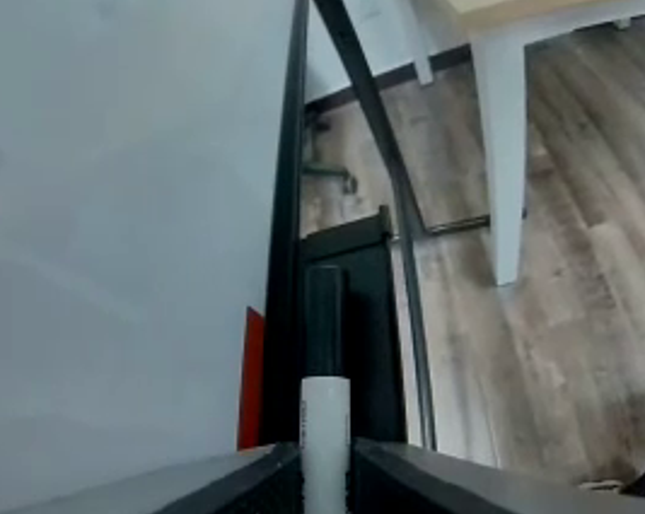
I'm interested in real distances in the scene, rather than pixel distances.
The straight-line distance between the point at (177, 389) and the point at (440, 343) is 90.8 centimetres.
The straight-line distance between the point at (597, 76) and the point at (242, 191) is 152.3 centimetres.
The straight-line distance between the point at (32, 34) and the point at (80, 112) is 2.1 centimetres.
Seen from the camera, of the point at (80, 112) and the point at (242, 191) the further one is the point at (242, 191).
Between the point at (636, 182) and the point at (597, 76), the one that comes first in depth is the point at (636, 182).
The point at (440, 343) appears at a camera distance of 90.4 centimetres.
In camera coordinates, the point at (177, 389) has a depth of 8.4 centimetres.
